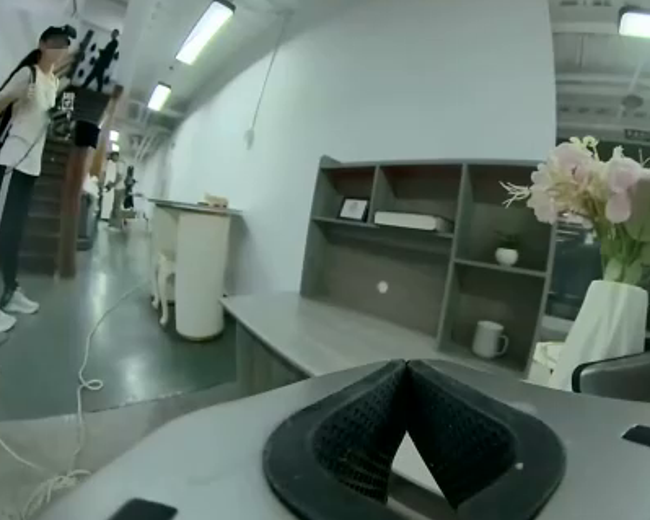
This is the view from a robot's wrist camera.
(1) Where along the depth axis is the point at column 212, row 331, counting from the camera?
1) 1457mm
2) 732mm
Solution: 1
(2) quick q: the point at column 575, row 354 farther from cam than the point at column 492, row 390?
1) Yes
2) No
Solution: 1
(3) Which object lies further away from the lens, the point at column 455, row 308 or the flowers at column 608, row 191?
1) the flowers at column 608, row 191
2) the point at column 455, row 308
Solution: 2
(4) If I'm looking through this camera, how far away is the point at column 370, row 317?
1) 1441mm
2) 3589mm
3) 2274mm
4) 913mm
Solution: 4
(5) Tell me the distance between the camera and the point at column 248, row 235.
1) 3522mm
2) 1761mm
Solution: 2
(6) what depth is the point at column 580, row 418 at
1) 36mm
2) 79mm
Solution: 1
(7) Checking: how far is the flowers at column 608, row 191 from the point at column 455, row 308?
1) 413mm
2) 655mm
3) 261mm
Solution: 2
